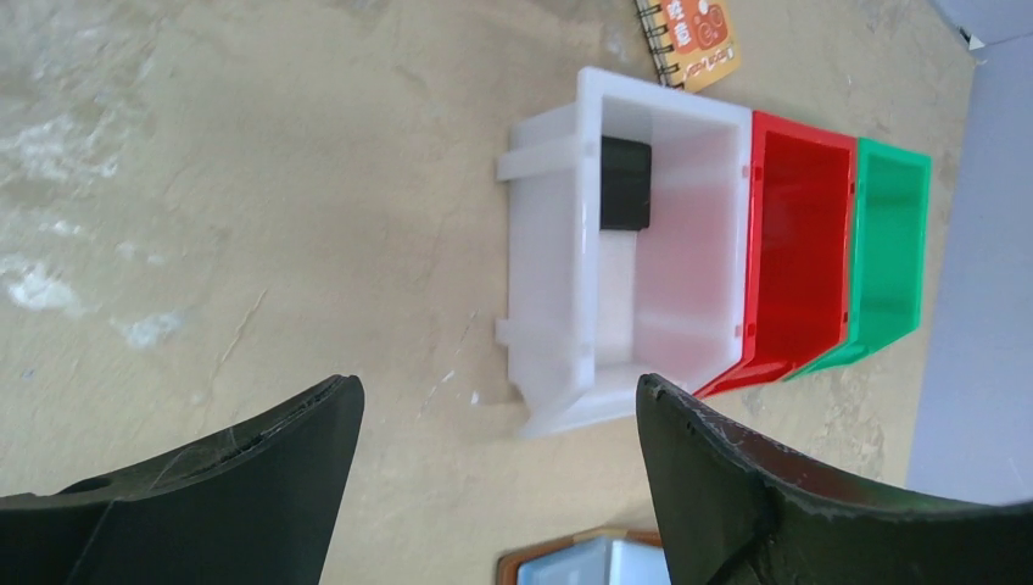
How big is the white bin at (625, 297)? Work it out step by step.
Physical size: about 18.3 cm
Edges: (622, 415), (624, 76)
Size in the image = sqrt((624 - 622)^2 + (415 - 76)^2) = 339 px
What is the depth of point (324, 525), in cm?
11.9
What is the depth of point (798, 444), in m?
0.494
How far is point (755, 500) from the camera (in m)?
0.075
